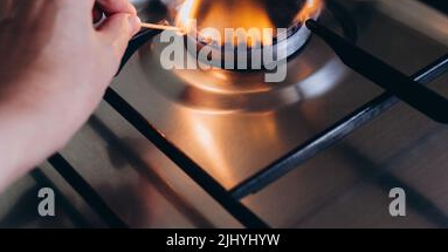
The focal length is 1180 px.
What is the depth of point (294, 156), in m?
0.643
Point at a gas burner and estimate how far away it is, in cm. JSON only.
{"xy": [252, 20], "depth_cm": 77.3}
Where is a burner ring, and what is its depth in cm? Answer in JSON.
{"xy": [276, 11], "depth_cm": 78.1}
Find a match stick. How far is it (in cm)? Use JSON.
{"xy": [160, 27], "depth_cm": 72.2}
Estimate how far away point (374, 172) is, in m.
0.672
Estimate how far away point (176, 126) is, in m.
0.702
